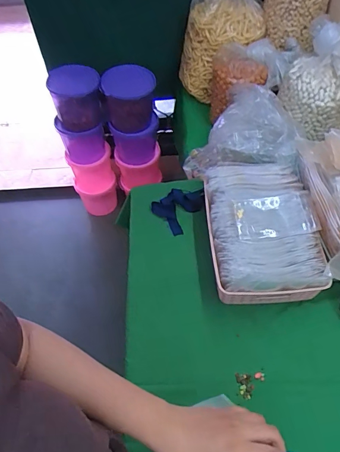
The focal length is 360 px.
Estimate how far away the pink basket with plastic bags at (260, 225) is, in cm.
81.6
